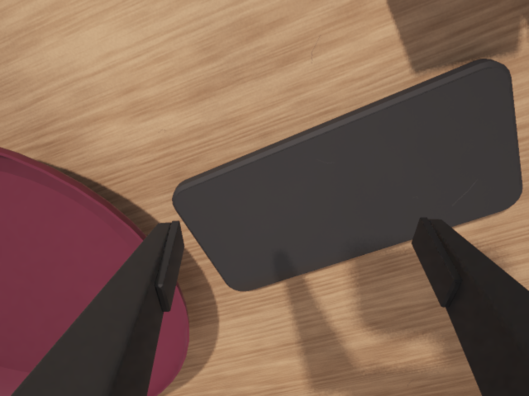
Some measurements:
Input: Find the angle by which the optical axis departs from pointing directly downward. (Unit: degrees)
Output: 31
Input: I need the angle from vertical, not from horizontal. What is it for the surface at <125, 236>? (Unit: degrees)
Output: 68
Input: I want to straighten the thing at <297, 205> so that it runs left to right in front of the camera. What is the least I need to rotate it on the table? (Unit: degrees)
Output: 24
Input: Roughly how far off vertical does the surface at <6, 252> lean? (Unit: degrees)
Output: 90
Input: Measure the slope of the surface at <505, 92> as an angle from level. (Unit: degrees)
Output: 2
